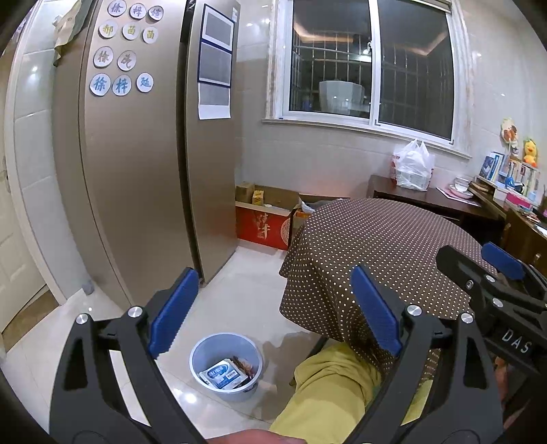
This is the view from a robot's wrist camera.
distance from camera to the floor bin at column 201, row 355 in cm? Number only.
60.7
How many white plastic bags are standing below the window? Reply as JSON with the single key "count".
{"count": 1}
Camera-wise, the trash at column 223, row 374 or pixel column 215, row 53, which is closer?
trash at column 223, row 374
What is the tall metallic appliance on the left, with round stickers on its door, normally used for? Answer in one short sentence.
It is normally used to keep food and drinks cold.
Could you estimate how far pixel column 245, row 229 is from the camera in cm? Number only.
165.2
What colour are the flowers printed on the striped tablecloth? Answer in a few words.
No stripes or flowers; it's dotted.
